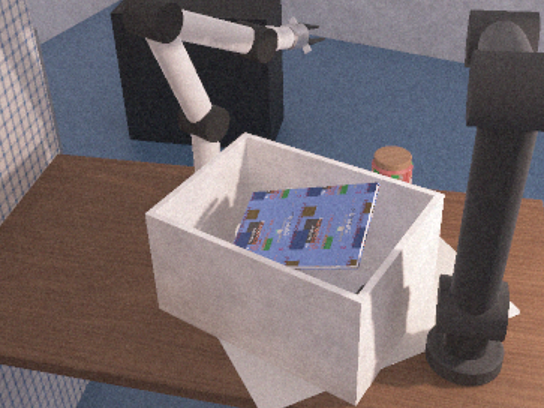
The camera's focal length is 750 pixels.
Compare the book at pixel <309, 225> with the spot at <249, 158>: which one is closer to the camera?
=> the book at pixel <309, 225>
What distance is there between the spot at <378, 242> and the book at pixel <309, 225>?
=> 0.19 metres
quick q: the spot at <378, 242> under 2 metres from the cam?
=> yes
